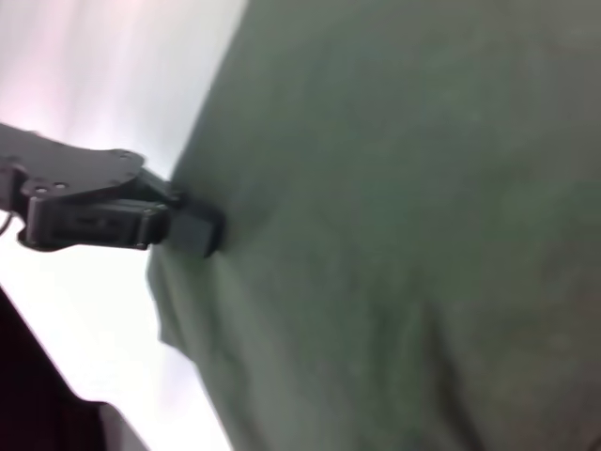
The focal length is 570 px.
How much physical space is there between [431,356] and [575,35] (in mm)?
125

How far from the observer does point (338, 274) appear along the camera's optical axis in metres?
0.24

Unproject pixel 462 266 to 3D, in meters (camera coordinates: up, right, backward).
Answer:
(-0.014, 0.058, -0.210)

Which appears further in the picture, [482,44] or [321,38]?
[321,38]

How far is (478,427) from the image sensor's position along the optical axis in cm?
20.5

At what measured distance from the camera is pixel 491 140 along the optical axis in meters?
0.21

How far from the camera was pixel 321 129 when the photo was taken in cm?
26.2

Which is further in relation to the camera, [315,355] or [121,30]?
[121,30]

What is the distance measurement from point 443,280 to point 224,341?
123 millimetres

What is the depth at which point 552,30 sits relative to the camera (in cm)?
20.3

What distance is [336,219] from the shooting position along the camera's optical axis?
0.25 meters

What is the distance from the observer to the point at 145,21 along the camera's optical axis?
438mm

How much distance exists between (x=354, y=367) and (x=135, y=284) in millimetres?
214

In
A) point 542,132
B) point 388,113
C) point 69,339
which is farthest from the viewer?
point 69,339

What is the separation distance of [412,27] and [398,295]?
11.0 cm

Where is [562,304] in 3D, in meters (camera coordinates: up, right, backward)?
(-0.025, 0.085, -0.190)

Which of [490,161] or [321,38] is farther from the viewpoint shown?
[321,38]

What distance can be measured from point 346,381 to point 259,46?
175 mm

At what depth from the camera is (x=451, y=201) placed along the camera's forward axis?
214 millimetres

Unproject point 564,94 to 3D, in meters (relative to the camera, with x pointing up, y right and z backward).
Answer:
(0.046, 0.089, -0.198)

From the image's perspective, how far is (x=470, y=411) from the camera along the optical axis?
0.678ft

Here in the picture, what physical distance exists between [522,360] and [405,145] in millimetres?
92

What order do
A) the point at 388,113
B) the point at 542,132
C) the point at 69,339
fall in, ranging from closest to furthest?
the point at 542,132, the point at 388,113, the point at 69,339
